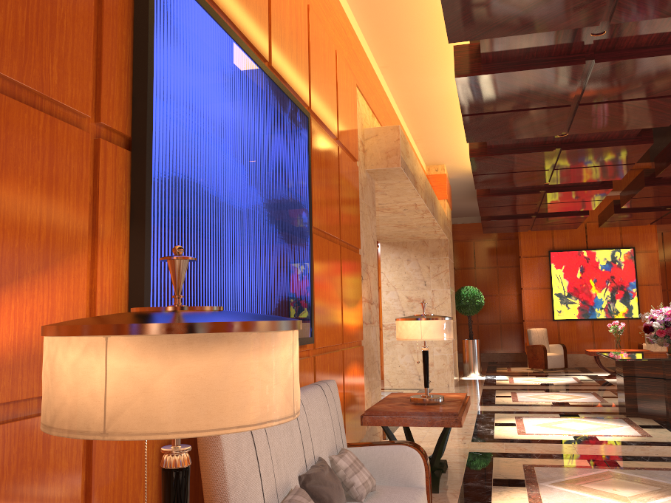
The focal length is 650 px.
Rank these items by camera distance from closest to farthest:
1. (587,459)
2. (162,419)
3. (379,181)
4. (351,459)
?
(162,419), (351,459), (587,459), (379,181)

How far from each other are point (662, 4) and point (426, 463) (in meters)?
3.30

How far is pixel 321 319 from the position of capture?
4413 millimetres

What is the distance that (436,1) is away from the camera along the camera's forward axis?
602cm

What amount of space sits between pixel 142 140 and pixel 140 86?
190 mm

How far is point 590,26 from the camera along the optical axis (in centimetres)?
480

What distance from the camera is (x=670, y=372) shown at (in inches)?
302

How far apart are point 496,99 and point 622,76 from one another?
1.09m

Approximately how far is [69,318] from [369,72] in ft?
18.1

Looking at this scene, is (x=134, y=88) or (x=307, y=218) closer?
(x=134, y=88)

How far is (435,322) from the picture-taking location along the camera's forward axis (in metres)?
5.01

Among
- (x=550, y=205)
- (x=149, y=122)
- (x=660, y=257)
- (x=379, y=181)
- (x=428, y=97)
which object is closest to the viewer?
(x=149, y=122)

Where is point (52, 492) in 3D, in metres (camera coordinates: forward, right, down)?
(1.73, -0.74, 0.63)

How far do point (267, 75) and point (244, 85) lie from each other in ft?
1.19

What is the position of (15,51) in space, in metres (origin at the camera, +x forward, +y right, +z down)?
(1.66, -0.81, -0.51)

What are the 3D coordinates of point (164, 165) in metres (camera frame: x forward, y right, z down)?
(2.28, -0.60, -0.30)

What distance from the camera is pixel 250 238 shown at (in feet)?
10.1

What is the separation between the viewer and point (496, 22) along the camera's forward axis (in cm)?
448

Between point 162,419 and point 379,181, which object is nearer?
point 162,419

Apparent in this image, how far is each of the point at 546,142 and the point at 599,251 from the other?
9020 millimetres

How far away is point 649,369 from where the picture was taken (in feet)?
26.1

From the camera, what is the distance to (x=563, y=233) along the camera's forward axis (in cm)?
1633

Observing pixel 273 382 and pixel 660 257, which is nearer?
pixel 273 382
